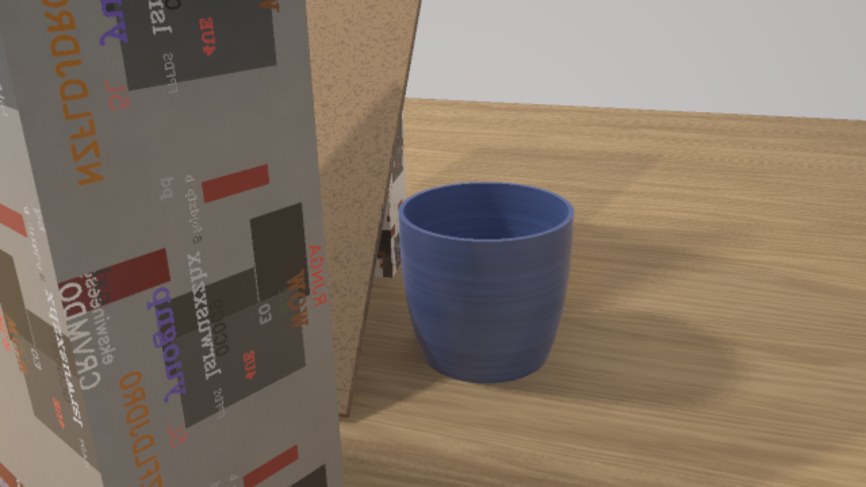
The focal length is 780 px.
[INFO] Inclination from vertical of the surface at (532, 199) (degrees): 0
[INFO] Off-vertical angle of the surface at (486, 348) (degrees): 10
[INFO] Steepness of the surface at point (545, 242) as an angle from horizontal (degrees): 90
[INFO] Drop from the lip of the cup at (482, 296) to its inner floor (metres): 0.065
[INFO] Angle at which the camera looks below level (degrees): 22
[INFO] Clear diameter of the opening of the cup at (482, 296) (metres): 0.071
